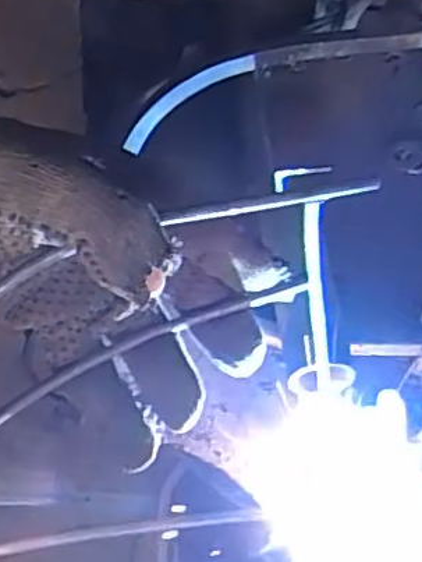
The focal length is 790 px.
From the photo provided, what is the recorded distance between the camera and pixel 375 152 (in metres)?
0.53

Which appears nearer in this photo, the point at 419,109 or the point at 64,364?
the point at 64,364

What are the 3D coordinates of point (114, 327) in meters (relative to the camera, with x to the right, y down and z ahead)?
(-0.041, 0.020, 0.340)

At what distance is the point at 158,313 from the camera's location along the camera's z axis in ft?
1.12

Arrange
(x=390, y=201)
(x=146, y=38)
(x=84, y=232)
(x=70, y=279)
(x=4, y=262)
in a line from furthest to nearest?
(x=146, y=38), (x=390, y=201), (x=70, y=279), (x=4, y=262), (x=84, y=232)

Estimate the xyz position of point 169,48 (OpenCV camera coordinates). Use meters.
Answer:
(-0.033, -0.183, 0.615)

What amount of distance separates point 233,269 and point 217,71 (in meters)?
0.13

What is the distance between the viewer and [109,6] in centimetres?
58.6

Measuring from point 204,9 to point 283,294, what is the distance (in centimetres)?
33.0

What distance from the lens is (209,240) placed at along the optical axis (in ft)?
1.06

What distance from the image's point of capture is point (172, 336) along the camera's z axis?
337 mm

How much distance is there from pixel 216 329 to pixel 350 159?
0.775ft

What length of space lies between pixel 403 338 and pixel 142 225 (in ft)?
0.67

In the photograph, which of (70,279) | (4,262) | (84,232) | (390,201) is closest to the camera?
(84,232)

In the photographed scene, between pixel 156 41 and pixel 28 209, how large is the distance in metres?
0.39

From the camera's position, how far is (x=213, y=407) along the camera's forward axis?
1.327 feet

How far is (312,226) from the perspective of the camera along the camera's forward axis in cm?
32.2

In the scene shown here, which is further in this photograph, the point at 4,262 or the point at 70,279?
the point at 70,279

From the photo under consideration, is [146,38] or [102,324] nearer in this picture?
[102,324]

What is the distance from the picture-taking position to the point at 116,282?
0.26 metres

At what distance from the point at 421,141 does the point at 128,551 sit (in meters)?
0.37

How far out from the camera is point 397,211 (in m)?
0.51

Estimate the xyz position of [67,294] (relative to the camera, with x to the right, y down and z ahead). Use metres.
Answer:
(-0.059, 0.006, 0.325)
